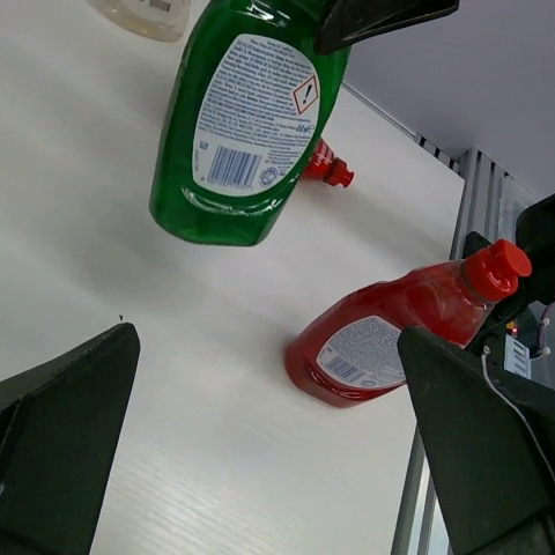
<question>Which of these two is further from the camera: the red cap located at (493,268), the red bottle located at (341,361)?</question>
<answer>The red bottle is further.</answer>
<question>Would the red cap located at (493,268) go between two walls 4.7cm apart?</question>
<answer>yes</answer>
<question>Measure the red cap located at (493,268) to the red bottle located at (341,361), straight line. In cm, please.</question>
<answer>My estimate is 13.4cm.</answer>
